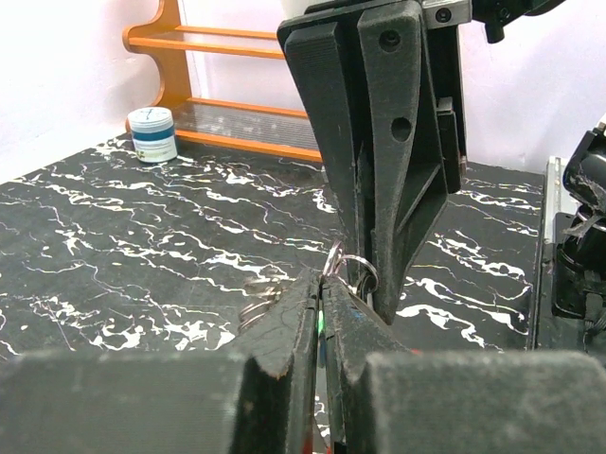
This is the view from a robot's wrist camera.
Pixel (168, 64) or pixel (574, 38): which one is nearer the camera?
Pixel (574, 38) is the nearer one.
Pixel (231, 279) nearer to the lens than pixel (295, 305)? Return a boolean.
false
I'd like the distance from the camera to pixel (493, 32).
Looks like 163 mm.
